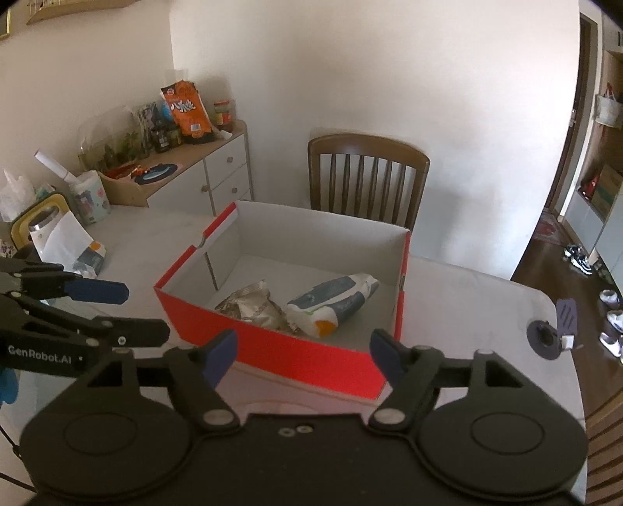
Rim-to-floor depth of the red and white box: 11 centimetres
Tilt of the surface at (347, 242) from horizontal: 88°
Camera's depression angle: 40°
